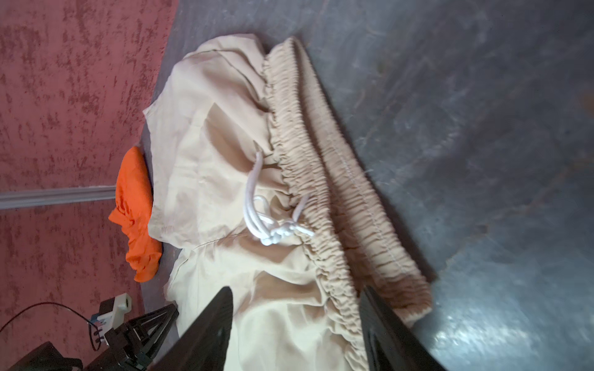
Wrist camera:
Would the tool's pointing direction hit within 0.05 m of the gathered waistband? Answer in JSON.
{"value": true}
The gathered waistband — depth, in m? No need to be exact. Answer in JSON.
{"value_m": 0.17}
